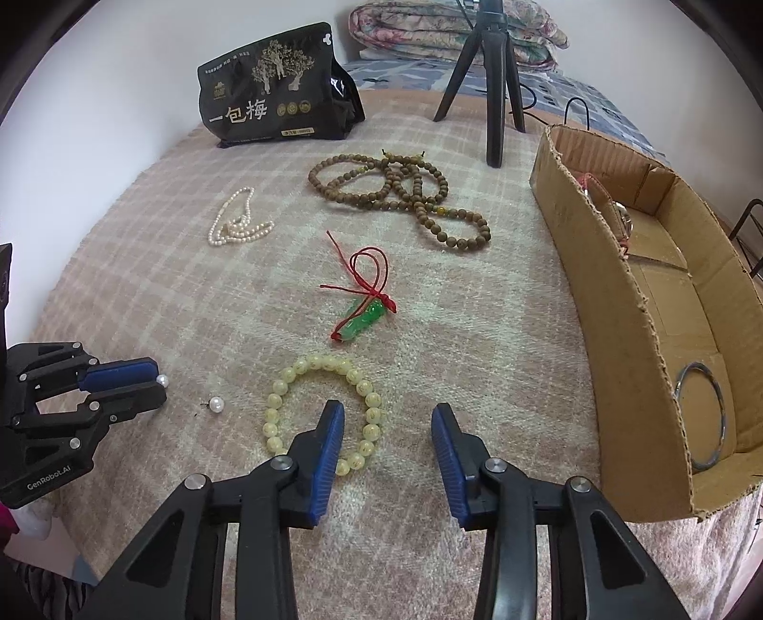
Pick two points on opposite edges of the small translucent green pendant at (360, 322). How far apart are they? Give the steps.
Actual size ≈ 3.0 cm
Endpoints: (340, 340), (382, 303)
Apparent size = sqrt((382 - 340)^2 + (340 - 303)^2) = 56 px
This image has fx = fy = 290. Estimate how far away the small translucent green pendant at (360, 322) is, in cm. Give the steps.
Distance from the camera = focal length * actual size / apparent size = 290 * 3.0 / 56 = 15.5 cm
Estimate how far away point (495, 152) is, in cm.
23.6
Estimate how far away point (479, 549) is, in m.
0.10
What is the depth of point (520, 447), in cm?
11.7
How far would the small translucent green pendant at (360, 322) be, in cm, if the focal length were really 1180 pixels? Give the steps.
Distance from the camera = focal length * actual size / apparent size = 1180 * 3.0 / 56 = 63.2 cm
